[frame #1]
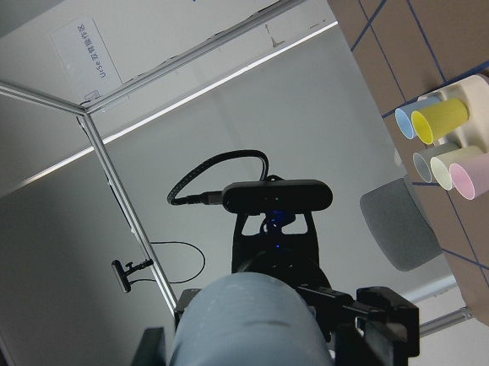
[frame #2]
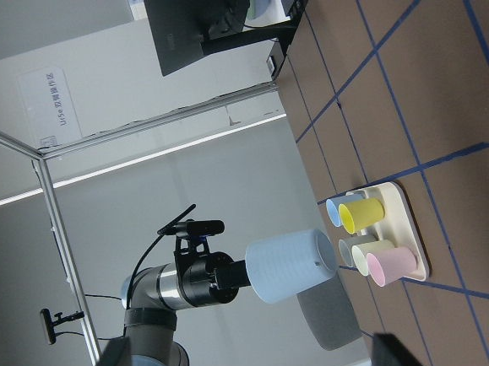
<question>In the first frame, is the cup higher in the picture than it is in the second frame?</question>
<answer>yes</answer>
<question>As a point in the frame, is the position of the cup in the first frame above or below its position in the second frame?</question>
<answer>above</answer>
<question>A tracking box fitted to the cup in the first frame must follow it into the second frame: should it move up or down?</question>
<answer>down</answer>
